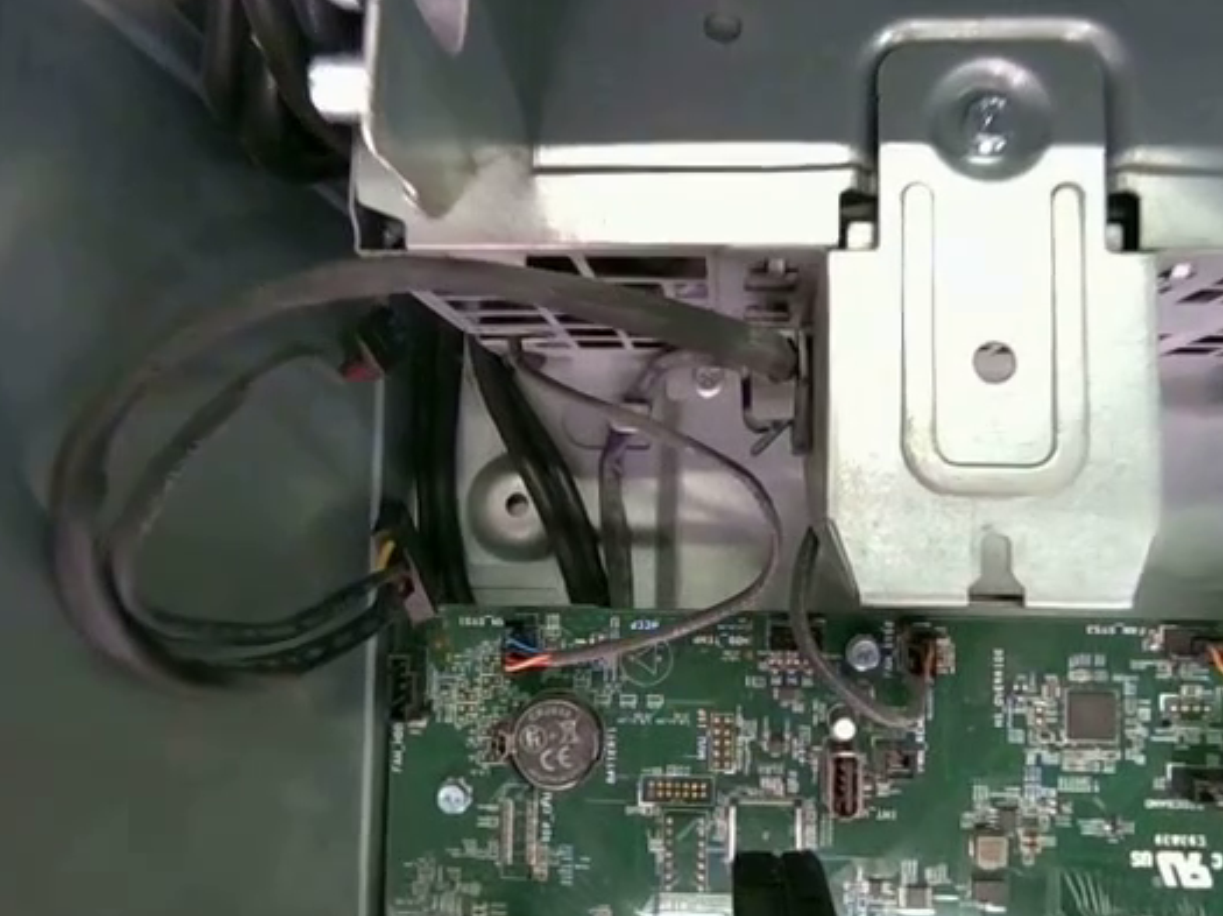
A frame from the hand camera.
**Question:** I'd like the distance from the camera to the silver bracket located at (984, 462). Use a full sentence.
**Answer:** From the viewpoint of this photo, the silver bracket located at (984, 462) is 13.3 centimeters away.

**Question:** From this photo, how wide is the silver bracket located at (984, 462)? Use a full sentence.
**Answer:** The span of the silver bracket located at (984, 462) from edge to edge is 4.8 centimeters.

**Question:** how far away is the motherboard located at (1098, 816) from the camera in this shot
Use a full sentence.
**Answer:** The camera is separated from the motherboard located at (1098, 816) by 20.9 centimeters.

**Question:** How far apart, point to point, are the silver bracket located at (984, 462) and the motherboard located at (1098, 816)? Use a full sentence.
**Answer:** Measured point to point, the silver bracket located at (984, 462) and the motherboard located at (1098, 816) are 12.1 centimeters apart.

